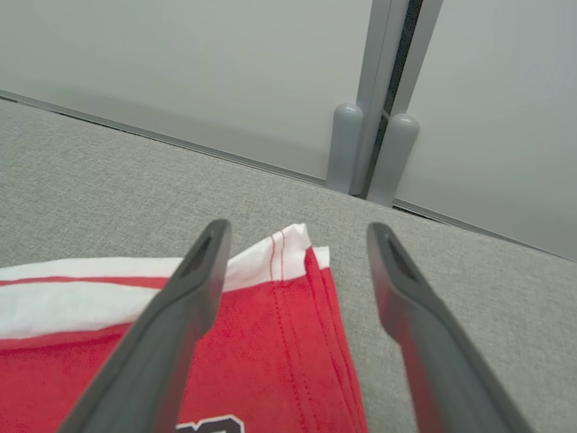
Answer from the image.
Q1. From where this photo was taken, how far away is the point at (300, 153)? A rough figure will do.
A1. ~562 millimetres

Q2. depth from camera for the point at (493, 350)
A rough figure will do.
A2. ~168 millimetres

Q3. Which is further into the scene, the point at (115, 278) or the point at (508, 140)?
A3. the point at (508, 140)

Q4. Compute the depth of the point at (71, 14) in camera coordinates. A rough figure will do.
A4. ~512 millimetres

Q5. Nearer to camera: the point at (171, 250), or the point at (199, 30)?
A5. the point at (171, 250)

